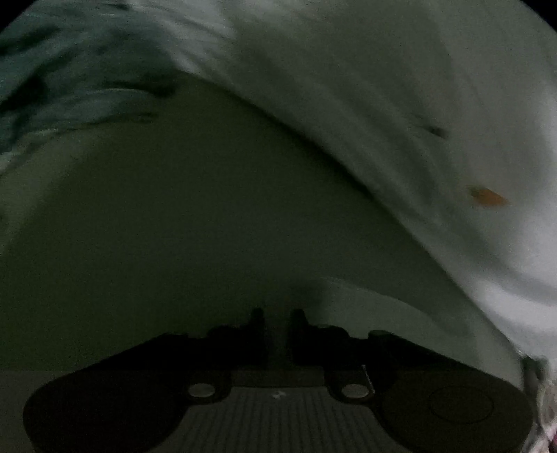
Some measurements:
**Of the spot at pixel (171, 52) and the spot at pixel (160, 144), which lies nearer to the camera?**
The spot at pixel (160, 144)

**Is the camera more than 500 millimeters away from the spot at pixel (310, 205)?**
No

**Looking at this photo, what's the depth of the spot at pixel (346, 235)? Roughly is fine.**
270 millimeters

**Is the distance from the camera to the spot at pixel (401, 400) greater than the distance to the spot at pixel (69, 227)?**
No

**How far is the spot at pixel (88, 133) from me, looking through this camera? Roughly is fine.**
171 millimeters

**Distance from the spot at pixel (401, 400) to the spot at pixel (171, 52)? Roughly is fine.**
454 millimeters

